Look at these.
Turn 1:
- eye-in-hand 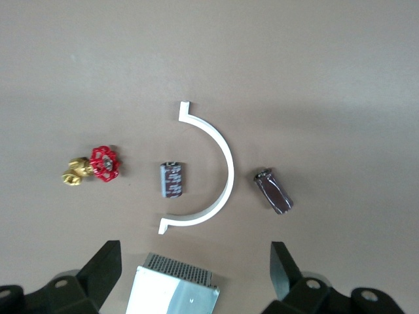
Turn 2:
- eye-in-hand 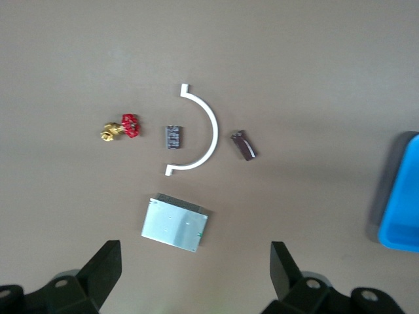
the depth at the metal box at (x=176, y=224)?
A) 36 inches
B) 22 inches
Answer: B)
